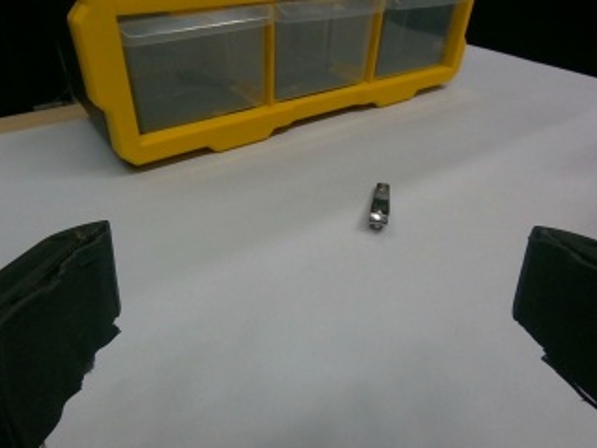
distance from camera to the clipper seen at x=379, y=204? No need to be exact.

27cm

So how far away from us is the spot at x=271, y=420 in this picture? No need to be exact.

16cm

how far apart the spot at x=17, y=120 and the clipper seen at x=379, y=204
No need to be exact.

35cm

